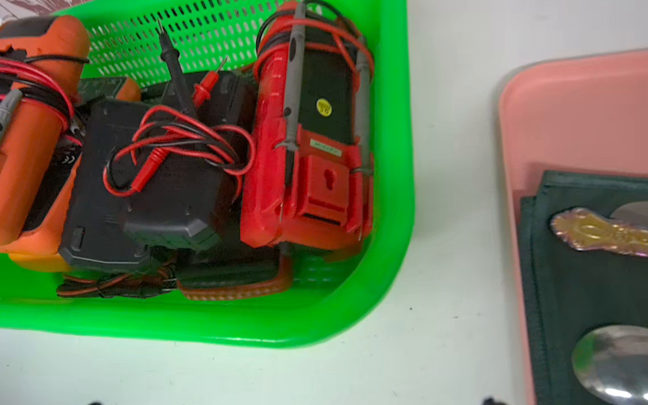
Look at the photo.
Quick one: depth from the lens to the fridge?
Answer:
I don't see the fridge anywhere in the frame.
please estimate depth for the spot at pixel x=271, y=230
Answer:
about 8.6 in
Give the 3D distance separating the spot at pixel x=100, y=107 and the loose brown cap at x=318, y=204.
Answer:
This image doesn't seem to have a loose brown cap in it.
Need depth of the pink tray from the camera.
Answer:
about 10.9 in
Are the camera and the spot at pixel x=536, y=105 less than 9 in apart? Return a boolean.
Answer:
false
